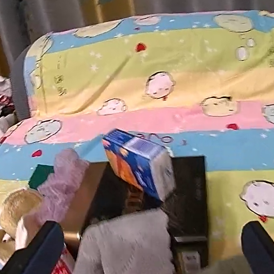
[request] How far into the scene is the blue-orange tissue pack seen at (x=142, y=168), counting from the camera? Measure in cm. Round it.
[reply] 21 centimetres.
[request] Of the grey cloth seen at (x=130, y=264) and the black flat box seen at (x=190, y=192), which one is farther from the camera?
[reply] The black flat box.
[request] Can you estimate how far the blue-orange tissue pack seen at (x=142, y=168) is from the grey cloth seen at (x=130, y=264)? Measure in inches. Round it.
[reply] 3 inches.
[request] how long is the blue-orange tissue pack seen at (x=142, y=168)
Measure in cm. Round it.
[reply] 8 centimetres.
